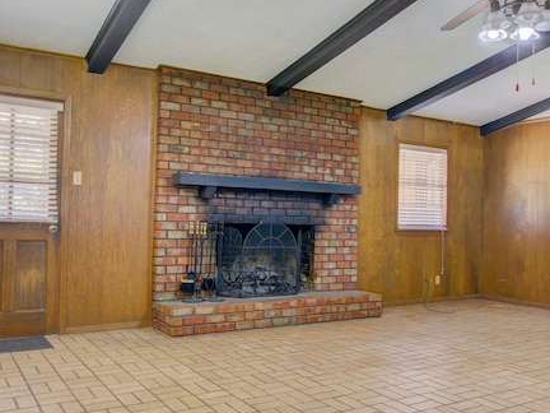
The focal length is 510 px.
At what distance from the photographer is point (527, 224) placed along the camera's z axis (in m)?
6.76

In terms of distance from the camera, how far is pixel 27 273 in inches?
169

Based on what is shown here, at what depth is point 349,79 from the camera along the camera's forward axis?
5404 mm

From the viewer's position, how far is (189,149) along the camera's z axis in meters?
4.93

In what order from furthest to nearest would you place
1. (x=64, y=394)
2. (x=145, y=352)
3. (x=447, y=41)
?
(x=447, y=41) > (x=145, y=352) > (x=64, y=394)

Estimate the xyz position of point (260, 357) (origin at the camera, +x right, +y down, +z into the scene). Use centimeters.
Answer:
(-11, 114, 384)

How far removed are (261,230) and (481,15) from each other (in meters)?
2.78

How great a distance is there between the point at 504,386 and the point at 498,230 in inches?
165

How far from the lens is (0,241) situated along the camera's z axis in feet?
13.8

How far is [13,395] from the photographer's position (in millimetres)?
2894

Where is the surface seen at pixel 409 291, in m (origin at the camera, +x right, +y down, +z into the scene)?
(1.71, 1.08, 6.52)

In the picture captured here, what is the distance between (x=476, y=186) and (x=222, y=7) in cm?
485

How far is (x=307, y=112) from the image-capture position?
566 centimetres

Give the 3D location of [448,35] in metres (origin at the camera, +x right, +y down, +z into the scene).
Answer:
(1.56, -1.54, 4.59)

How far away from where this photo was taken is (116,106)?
468cm

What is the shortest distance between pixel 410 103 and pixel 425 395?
3.82 meters

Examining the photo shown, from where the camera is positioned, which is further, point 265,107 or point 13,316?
point 265,107

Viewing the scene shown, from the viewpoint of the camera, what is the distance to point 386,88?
5.70m

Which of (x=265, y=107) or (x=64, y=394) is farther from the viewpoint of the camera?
(x=265, y=107)

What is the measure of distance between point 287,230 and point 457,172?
3026 mm

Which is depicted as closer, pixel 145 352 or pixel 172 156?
pixel 145 352

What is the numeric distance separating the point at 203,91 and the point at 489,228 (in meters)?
4.58

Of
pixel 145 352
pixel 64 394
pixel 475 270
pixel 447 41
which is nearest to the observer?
pixel 64 394
